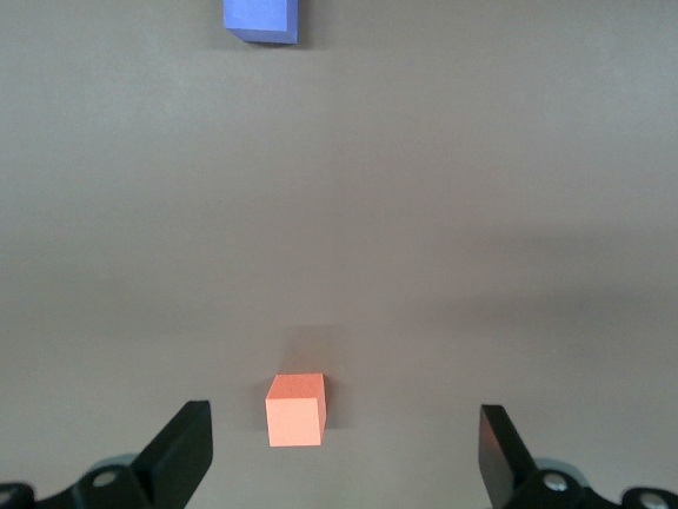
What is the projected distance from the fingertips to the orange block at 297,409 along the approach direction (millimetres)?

~341mm

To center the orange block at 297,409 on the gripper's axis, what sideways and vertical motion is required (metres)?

0.08m left; 0.17m down

